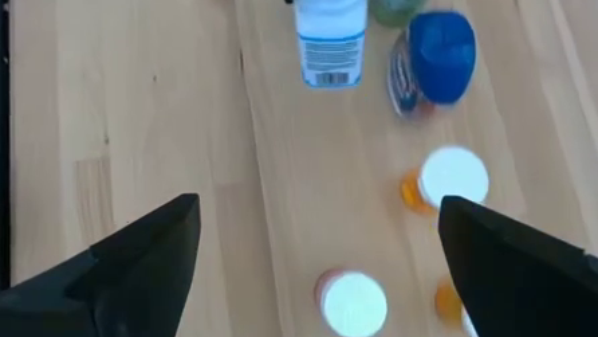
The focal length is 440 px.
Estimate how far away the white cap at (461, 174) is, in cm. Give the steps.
True size ≈ 4.8 cm
Edge pixels: (418, 179), (488, 172)
Apparent size = sqrt((488 - 418)^2 + (179 - 172)^2) = 70 px
Depth = focal length * true size / apparent size = 440 * 4.8 / 70 = 30.2 cm
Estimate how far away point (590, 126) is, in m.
0.42
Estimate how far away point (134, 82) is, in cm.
43.2
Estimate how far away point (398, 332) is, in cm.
33.4
